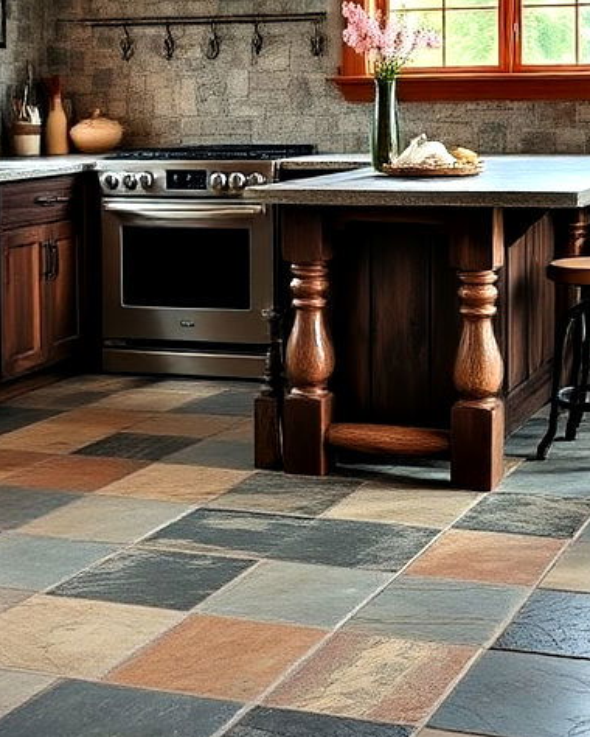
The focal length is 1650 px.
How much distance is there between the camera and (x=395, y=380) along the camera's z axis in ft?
17.3

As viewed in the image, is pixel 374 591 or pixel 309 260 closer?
pixel 374 591

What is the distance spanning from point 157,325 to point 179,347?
13 centimetres

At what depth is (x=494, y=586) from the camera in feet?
12.8

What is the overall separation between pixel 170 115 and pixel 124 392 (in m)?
1.68

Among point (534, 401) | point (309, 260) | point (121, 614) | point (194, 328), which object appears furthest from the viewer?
point (194, 328)

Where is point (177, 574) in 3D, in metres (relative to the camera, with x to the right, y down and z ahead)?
(-0.28, 0.50, 4.05)

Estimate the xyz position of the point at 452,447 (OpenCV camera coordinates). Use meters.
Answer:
(0.47, 0.23, 4.95)

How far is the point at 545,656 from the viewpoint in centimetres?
341

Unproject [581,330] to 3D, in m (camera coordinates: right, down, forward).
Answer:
(1.09, -0.15, 6.32)

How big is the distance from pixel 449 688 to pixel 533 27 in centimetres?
467

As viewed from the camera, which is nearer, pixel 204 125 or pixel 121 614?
pixel 121 614

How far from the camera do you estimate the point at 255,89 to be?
25.2ft

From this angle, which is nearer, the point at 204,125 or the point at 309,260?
the point at 309,260

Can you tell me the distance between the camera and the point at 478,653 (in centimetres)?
343

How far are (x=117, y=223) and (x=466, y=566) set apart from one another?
337cm

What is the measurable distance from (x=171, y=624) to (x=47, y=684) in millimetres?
441

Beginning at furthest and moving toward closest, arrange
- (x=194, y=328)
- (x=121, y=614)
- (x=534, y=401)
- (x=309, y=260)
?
(x=194, y=328) → (x=534, y=401) → (x=309, y=260) → (x=121, y=614)

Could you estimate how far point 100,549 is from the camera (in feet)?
14.1

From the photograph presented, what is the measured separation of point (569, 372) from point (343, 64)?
1.89 m

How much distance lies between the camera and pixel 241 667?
11.0 ft

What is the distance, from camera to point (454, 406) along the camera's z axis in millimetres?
4959

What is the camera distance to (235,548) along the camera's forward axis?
4.30 metres
